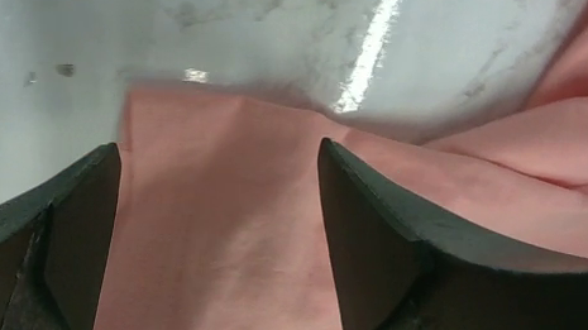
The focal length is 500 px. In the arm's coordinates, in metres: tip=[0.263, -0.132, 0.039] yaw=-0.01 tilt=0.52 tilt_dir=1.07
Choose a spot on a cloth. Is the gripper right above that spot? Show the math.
Cloth: at (219, 295)
Going straight down, the gripper lands at: (198, 119)
Offset right in the picture: about -0.002 m
Offset up in the picture: about -0.050 m
Picture right, in the arm's axes = (cos(yaw), sin(yaw)) = (cos(-0.01), sin(-0.01)) = (1.000, -0.010)
Picture up, in the arm's axes = (-sin(yaw), cos(yaw)) = (0.010, 1.000)
Move = offset right * picture right + offset up * picture up = -0.002 * (1.000, -0.010) + (-0.050) * (0.010, 1.000) = (-0.003, -0.050) m
Goal = tip + move = (0.263, -0.132) + (-0.003, -0.050) = (0.260, -0.182) m
Length of the move = sqrt((-0.003)^2 + (-0.050)^2) = 0.050 m
Lined up (within 0.02 m)? 0.050 >= 0.02, so no
